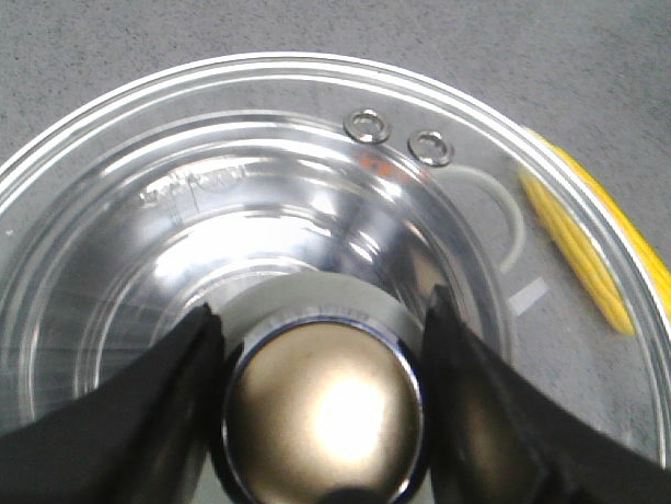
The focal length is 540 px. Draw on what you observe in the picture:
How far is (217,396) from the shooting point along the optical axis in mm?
106

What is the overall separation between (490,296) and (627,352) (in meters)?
0.221

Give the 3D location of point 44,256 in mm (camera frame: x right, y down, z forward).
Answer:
(-104, 2, 193)

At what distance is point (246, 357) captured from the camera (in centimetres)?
10.4

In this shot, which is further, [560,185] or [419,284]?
[419,284]

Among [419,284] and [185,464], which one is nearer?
[185,464]

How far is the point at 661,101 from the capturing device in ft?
1.617

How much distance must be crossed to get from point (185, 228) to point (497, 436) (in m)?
0.166

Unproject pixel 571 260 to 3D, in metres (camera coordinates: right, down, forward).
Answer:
(0.184, 0.006, 0.420)

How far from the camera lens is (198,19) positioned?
47.5cm

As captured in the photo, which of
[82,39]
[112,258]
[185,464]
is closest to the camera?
[185,464]

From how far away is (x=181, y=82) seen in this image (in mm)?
181

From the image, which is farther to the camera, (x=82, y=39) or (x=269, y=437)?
(x=82, y=39)

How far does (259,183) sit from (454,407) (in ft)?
0.484

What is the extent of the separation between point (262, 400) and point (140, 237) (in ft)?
0.435

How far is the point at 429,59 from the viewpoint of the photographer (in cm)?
48.6

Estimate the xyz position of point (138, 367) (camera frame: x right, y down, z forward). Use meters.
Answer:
(-0.032, 0.019, 0.089)

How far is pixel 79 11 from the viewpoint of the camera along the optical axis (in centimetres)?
46.5

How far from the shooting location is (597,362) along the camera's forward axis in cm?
39.2

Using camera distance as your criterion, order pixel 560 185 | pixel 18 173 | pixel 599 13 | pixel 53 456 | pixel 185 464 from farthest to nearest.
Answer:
pixel 599 13, pixel 560 185, pixel 18 173, pixel 185 464, pixel 53 456

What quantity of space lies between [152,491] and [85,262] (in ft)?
0.476

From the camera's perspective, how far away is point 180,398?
9.0 centimetres

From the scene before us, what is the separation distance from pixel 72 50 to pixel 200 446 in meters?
0.447
